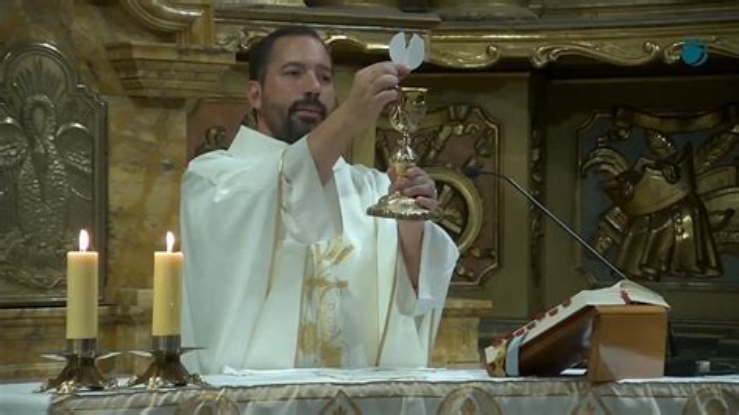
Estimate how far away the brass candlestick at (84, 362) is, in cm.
503.6
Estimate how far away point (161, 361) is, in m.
5.135
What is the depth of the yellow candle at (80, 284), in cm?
498.7
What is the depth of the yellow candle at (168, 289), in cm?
507.9
